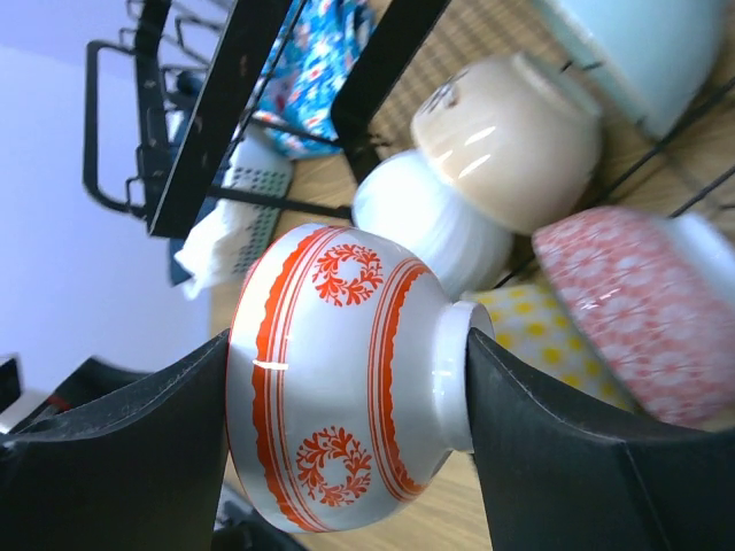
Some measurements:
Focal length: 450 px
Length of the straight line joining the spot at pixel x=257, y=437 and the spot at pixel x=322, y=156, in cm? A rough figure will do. roughly 51 cm
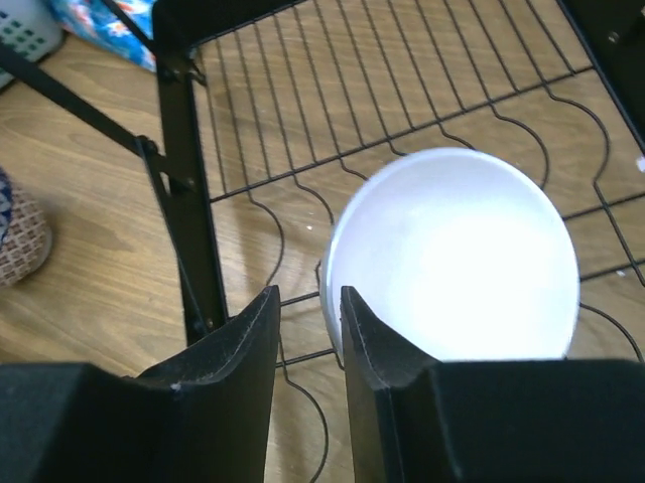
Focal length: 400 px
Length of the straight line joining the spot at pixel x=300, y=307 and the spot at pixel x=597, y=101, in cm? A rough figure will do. roughly 25 cm
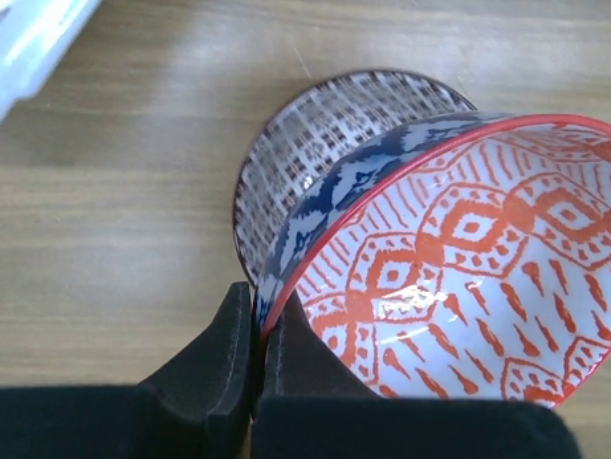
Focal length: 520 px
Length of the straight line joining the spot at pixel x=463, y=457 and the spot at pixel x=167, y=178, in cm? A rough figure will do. roughly 25 cm
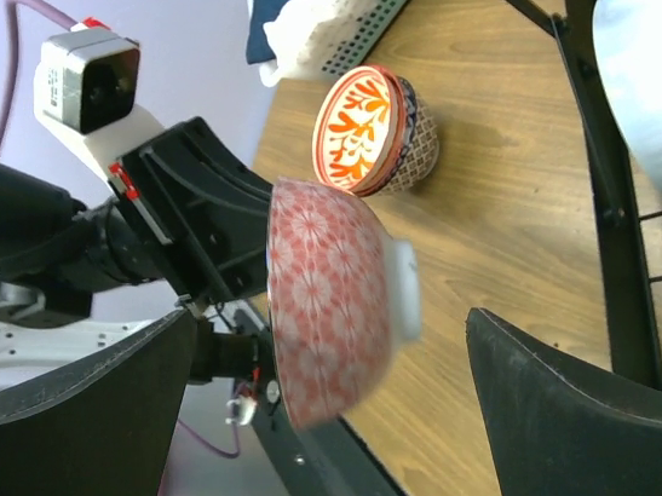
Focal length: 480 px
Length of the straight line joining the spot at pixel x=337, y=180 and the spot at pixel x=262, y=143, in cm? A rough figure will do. roughly 41 cm
